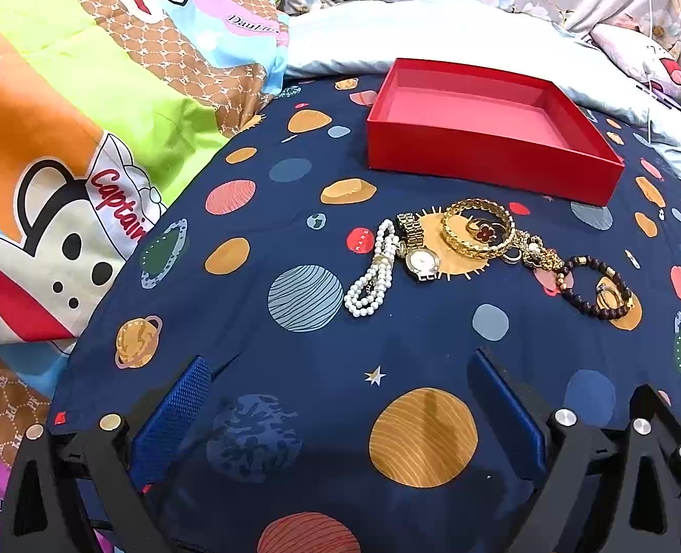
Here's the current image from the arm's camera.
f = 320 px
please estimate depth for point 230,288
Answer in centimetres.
Roughly 20.2 centimetres from the viewpoint.
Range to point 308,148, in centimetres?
Depth: 30.8 centimetres.
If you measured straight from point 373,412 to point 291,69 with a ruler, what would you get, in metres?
Roughly 0.509 metres in a straight line.
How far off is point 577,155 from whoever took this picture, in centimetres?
19.8 centimetres from the camera.
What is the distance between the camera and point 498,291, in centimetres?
Point 498,291 sits about 18.7 centimetres away.
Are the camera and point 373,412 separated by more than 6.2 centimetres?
yes
